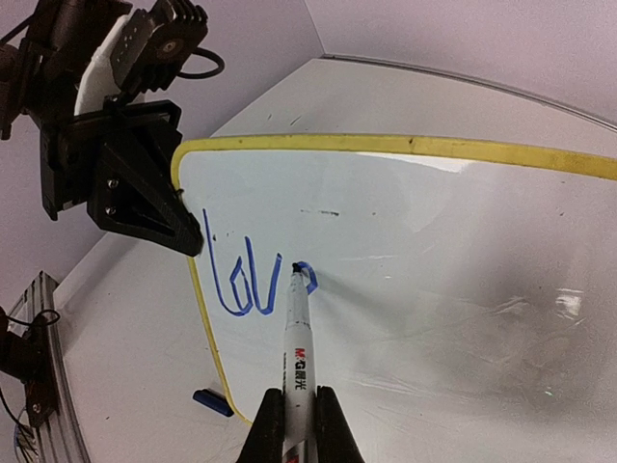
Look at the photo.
For the surface at (x=387, y=379) versus the surface at (x=500, y=89), the deeper object is the surface at (x=500, y=89).
The distance from the camera to the surface at (x=69, y=36) is 0.16 m.
The distance between the lens and the surface at (x=464, y=446) is 0.12 m.
Looking through the camera, the surface at (x=463, y=216) is about 0.09 m away.
Of the surface at (x=273, y=123) and the surface at (x=437, y=113), the more remote from the camera is the surface at (x=273, y=123).
The surface at (x=463, y=216) and the surface at (x=464, y=446) sit about 0.12 m from each other.
From the surface at (x=69, y=36) to the surface at (x=437, y=113) it is 0.42 m.
